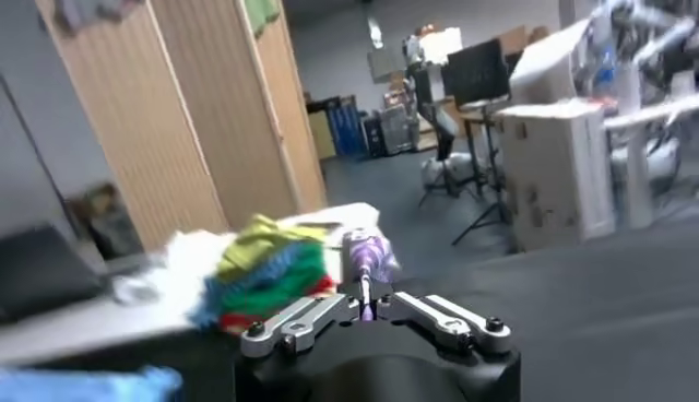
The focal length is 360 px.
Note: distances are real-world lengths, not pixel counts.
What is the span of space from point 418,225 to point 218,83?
185.1 cm

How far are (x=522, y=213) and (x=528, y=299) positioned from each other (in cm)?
148.7

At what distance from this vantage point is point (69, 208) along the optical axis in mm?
3343

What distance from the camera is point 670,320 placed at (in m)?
0.414

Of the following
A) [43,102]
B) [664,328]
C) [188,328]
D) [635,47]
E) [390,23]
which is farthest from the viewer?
[390,23]

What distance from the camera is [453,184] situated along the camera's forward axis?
3.489 m

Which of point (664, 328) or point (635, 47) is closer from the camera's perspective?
point (664, 328)

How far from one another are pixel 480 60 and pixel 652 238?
5.725 ft

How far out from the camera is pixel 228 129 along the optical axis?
82.26 inches

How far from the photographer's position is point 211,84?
6.614 feet

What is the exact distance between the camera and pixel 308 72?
292.77 inches

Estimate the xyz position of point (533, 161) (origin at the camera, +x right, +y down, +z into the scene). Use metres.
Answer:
(0.807, -0.181, 1.569)

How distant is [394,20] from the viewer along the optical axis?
6.913 metres

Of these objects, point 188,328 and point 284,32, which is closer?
point 188,328

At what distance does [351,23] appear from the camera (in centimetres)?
703.2

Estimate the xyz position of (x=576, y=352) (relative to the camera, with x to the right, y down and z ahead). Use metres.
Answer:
(0.260, 0.172, 0.408)

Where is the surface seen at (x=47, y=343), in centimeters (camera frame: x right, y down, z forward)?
(-70.5, 32.8, 83.0)

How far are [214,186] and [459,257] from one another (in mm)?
1605

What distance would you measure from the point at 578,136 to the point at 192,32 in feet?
6.278

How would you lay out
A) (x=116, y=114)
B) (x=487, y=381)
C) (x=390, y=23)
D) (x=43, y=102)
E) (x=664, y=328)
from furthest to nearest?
1. (x=390, y=23)
2. (x=43, y=102)
3. (x=116, y=114)
4. (x=664, y=328)
5. (x=487, y=381)

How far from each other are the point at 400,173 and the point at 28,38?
4098mm

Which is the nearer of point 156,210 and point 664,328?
point 664,328

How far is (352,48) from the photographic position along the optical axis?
23.518 ft
